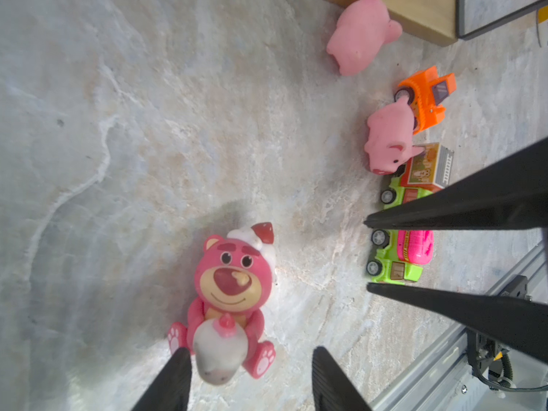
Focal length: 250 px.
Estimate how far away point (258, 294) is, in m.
0.109
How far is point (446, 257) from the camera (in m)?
0.273
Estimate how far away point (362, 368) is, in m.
0.209
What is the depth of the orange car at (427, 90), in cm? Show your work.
Physical size ≈ 4.2 cm
Edge pixels: (418, 72), (442, 120)
Apparent size = √((442 − 418)² + (120 − 72)²) = 54 px
Distance from the camera = focal length × physical size / apparent size = 250 × 4.2 / 54 = 19.4 cm
